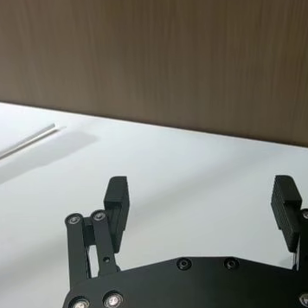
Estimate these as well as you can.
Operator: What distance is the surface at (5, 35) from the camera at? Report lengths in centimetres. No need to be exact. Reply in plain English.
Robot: Measured from the camera, the surface at (5, 35) is 50 cm away.
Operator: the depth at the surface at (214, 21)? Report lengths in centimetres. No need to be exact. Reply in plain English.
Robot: The range from the camera to the surface at (214, 21) is 37 cm.
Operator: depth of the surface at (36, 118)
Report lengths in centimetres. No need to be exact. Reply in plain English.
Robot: The surface at (36, 118) lies at roughly 52 cm from the camera.
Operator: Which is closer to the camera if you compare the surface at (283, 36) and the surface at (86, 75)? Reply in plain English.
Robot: From the camera's viewpoint, the closer of the surface at (283, 36) and the surface at (86, 75) is the surface at (283, 36).
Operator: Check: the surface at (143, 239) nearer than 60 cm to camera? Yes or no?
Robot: Yes
